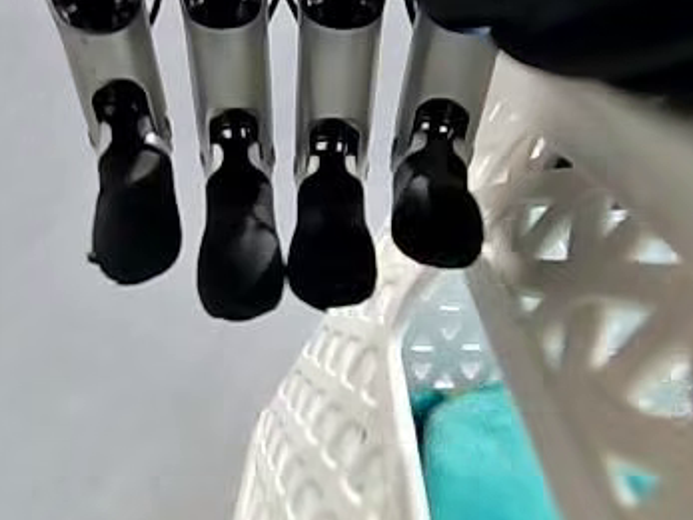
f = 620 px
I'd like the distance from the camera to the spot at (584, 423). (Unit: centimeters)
8.3 centimeters.
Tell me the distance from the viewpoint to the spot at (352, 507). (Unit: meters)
0.150 meters.
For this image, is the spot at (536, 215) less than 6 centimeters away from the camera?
No.
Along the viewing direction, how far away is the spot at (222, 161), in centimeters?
12.5 centimeters.
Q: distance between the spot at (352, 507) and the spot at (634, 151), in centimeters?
10.8 centimeters.
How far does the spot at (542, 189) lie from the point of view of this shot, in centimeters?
10.3 centimeters.
